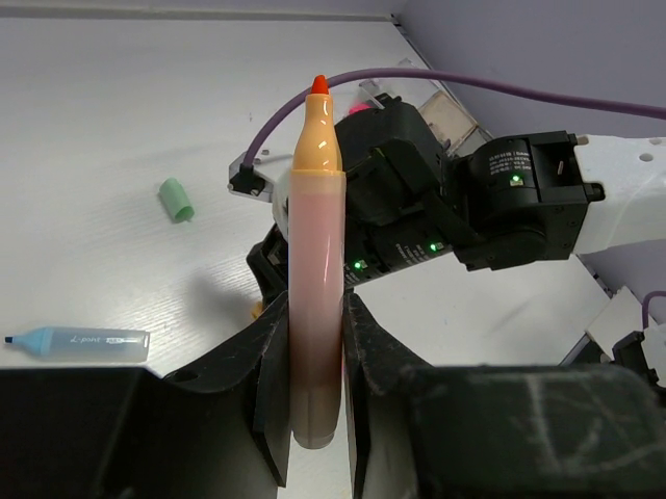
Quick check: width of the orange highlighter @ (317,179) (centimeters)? 1.4
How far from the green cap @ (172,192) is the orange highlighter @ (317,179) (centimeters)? 36.4
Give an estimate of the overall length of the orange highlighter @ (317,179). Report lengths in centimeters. 10.2
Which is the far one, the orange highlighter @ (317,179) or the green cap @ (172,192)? green cap
